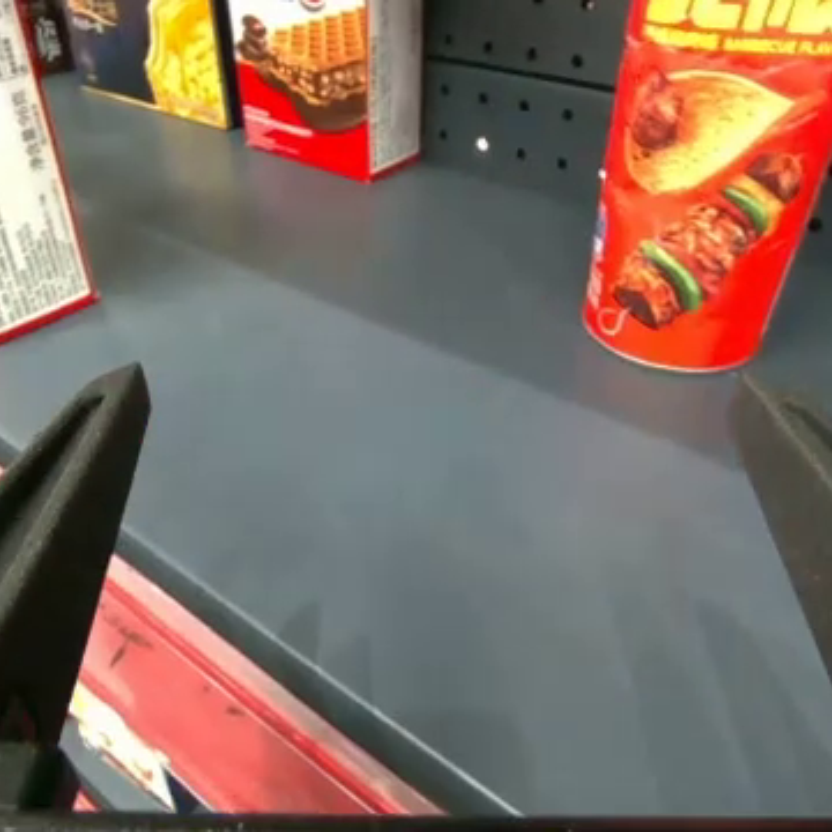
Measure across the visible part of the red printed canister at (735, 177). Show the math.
Physical size ≈ 7.4 cm
Endpoints: (606, 156), (818, 191)
Size in pixels = sqrt((818 - 606)^2 + (191 - 156)^2) = 215 px
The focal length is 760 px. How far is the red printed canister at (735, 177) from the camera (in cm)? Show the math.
Depth = focal length * physical size / size in pixels = 760 * 7.4 / 215 = 26.2 cm
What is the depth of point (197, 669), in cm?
22.5
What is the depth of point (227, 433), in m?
0.280
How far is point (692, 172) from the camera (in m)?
0.262
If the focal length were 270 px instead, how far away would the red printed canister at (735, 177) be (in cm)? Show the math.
Depth = focal length * physical size / size in pixels = 270 * 7.4 / 215 = 9.3 cm
